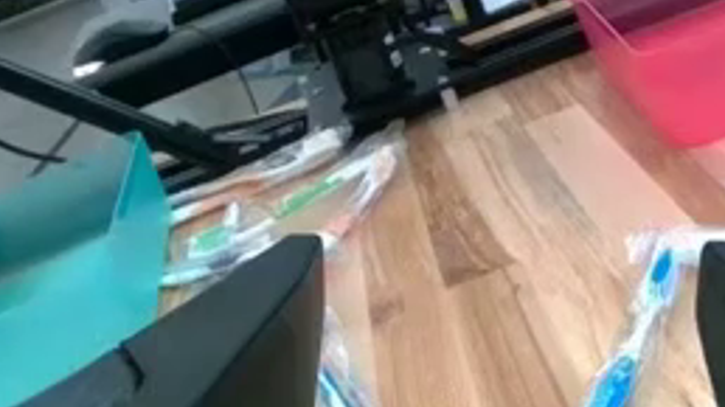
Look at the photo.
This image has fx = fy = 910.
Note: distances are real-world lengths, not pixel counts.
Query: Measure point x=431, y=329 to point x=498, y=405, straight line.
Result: 78 mm
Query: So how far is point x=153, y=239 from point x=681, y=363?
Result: 392 mm
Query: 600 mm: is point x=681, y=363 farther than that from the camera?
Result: no
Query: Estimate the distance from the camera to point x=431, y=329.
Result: 463 mm
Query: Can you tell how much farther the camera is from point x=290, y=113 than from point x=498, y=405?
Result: 433 mm
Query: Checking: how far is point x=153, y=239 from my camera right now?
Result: 646 mm
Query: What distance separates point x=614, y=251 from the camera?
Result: 461 mm
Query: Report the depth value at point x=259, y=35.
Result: 1101 mm
